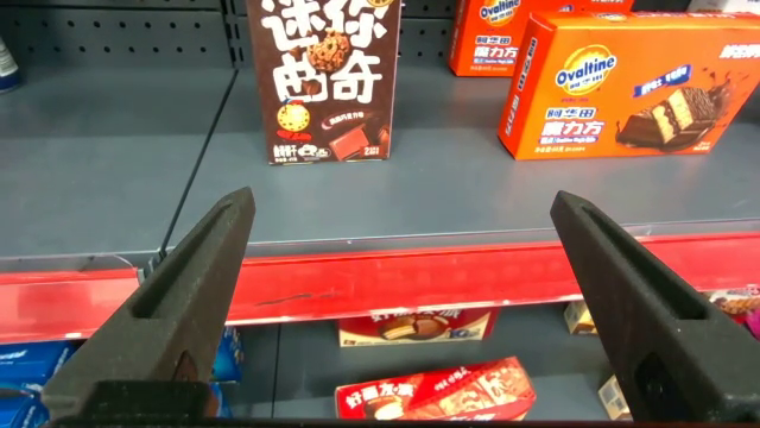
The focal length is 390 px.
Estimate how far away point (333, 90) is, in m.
0.27
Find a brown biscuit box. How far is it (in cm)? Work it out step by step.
Location: (323, 76)
Edges: (258, 82), (394, 82)
Size in the image = 394 - 258 = 136 px
True size ≈ 9.5 cm
Depth = focal length × true size / size in the image = 390 × 9.5 / 136 = 27.2 cm
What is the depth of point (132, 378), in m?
0.06
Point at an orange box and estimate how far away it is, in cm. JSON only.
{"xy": [612, 83], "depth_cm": 28.2}
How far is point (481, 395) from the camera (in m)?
0.48
